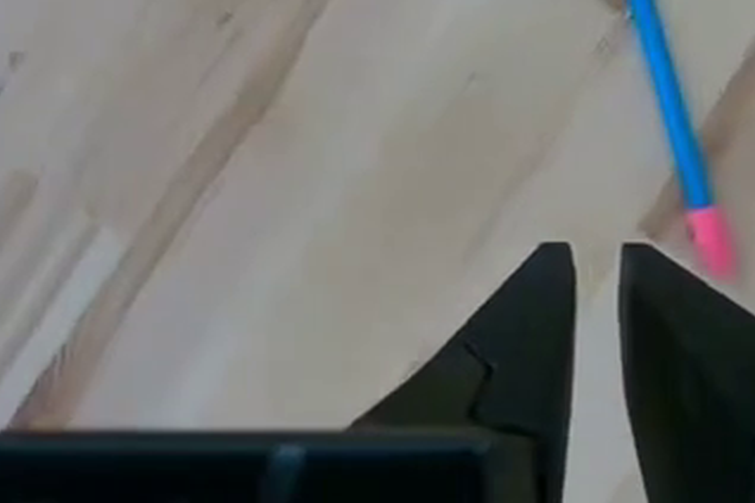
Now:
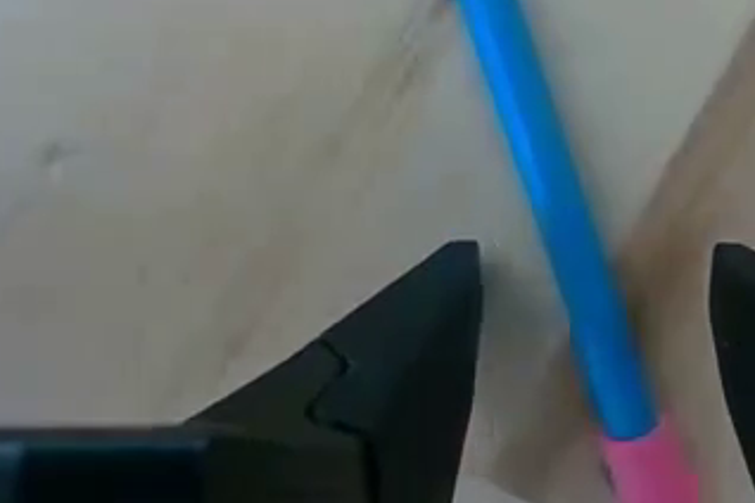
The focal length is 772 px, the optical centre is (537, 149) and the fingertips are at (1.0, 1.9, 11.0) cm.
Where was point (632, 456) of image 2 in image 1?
[702, 217]
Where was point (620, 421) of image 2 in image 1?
[698, 198]
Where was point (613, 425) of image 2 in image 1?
[694, 200]
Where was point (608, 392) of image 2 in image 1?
[692, 186]
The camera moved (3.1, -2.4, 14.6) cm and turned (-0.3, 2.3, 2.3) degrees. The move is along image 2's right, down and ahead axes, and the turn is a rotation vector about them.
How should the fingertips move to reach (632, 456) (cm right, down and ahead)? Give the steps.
In image 1: (702, 217)
Lens distortion: small
Without the rotation = (702, 217) rotated by (0.3, -2.3, -2.3) degrees = (672, 206)
Shift in y = 206 - 456 = -250 px
Pixels from centre = 206 - 149 = 57 px
Depth = (focal length · move down - pixels from centre · move ahead) / shift = (772 · (-2.4) - 57 · 14.6) / (-250) = (-1852.8 - 832.2) / (-250) = -2685 / (-250) = 10.7 cm
Right of the camera = (x - centre x) · depth / focal length = (632 - 537) · 10.7 / 772 = 1.3 cm
Down from the camera = (y - centre y) · depth / focal length = (456 - 149) · 10.7 / 772 = 4.3 cm
Offset = (right, down, depth) - fingertips = (1.3, 4.3, 10.7) - (1.0, 1.9, 11.0) = (0.3, 2.4, -0.3) cm
Between the fingers? no
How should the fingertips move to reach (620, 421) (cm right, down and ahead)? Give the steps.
In image 1: (698, 198)
Lens distortion: small
Without the rotation = (698, 198) rotated by (0.3, -2.3, -2.3) degrees = (668, 188)
Shift in y = 188 - 421 = -233 px
Pixels from centre = 188 - 149 = 39 px
Depth = (focal length · move down - pixels from centre · move ahead) / shift = (772 · (-2.4) - 39 · 14.6) / (-233) = (-1852.8 - 569.4) / (-233) = -2422.2 / (-233) = 10.4 cm
Right of the camera = (x - centre x) · depth / focal length = (620 - 537) · 10.4 / 772 = 1.1 cm
Down from the camera = (y - centre y) · depth / focal length = (421 - 149) · 10.4 / 772 = 3.7 cm
Offset = (right, down, depth) - fingertips = (1.1, 3.7, 10.4) - (1.0, 1.9, 11.0) = (0.1, 1.8, -0.6) cm
Between the fingers? maybe
